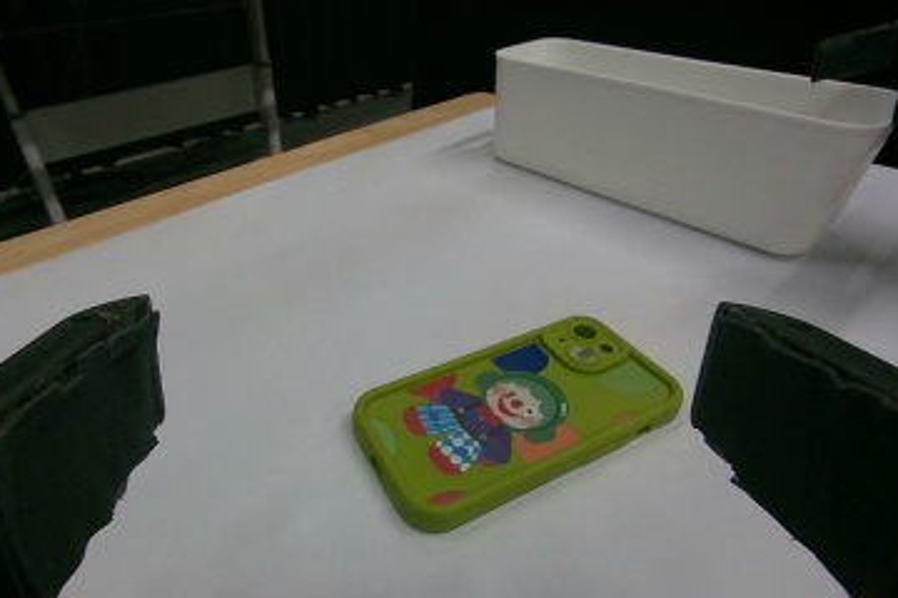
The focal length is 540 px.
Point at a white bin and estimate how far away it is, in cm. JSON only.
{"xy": [734, 148], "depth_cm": 35.5}
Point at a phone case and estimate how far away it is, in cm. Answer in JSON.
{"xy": [492, 422], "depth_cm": 24.7}
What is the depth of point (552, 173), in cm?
47.2
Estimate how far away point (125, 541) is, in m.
0.21
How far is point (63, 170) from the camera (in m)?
1.97
